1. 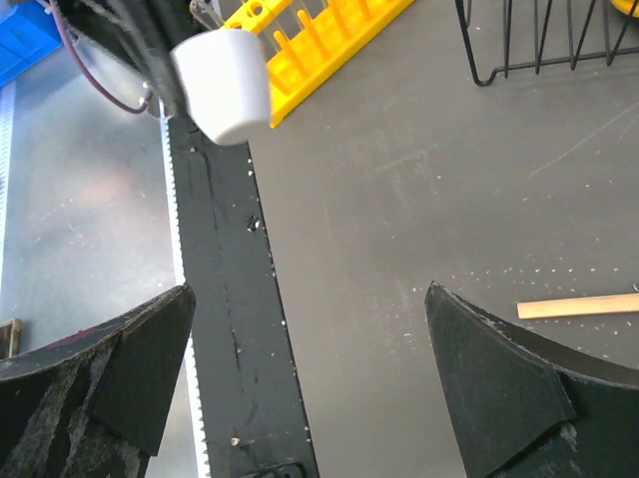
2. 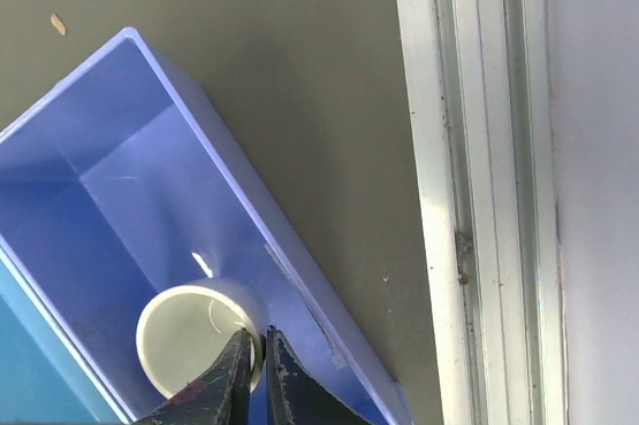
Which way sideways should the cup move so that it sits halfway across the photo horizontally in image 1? right
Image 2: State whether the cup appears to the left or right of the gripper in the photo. left
